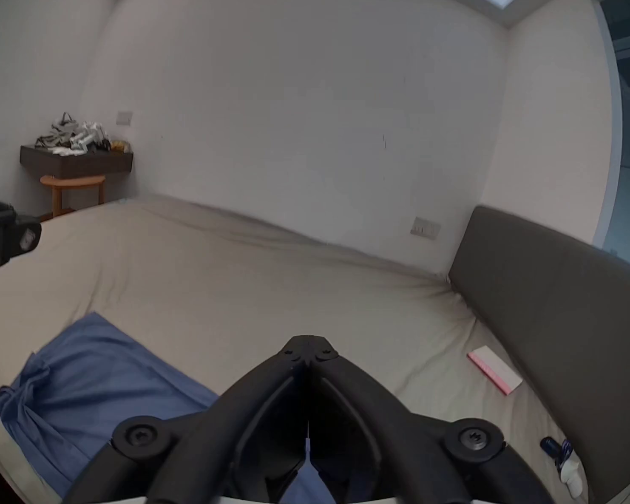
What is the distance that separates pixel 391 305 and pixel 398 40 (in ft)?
4.606

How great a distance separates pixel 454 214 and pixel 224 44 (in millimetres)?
1735

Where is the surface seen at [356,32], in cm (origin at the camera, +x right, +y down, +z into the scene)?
(24.3, -122.4, 95.8)

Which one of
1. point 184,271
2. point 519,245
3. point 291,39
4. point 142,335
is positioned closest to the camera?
point 142,335

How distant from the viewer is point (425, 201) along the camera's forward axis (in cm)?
125.9

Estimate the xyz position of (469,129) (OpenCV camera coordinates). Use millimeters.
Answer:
(902, -692, 1090)

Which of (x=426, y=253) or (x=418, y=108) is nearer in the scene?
(x=418, y=108)

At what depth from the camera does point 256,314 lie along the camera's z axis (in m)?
0.640

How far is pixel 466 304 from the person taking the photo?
1.060m

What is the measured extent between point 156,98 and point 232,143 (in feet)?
2.307

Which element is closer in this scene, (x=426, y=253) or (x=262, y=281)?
(x=262, y=281)

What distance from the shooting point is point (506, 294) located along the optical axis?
31.65 inches

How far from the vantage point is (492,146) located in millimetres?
1102

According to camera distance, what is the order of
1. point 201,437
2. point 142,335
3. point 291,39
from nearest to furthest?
point 201,437 < point 142,335 < point 291,39

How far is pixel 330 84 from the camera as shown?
108.7 cm

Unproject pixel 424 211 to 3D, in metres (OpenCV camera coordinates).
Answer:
(0.631, -0.223, 1.278)

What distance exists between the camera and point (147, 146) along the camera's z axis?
126.6 centimetres

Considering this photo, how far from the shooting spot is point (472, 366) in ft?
2.018

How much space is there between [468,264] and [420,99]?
945 millimetres

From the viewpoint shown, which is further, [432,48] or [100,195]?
[100,195]

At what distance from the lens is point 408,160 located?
119.3cm

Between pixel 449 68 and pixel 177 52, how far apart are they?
1.713m

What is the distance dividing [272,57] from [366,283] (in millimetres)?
1311
